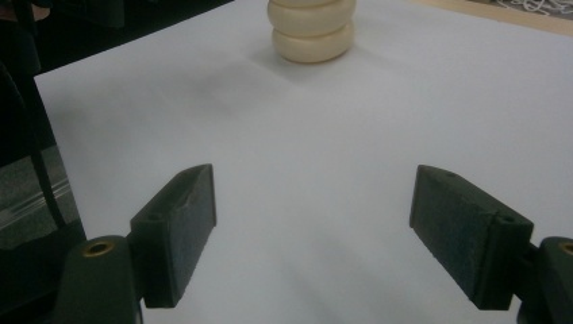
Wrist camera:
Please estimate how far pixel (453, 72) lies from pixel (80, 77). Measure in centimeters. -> 47.6
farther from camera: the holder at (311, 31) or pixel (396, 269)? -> holder at (311, 31)
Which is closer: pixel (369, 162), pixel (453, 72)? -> pixel (369, 162)
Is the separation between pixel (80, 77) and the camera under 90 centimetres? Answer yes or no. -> yes
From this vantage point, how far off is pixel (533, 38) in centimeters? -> 32.5
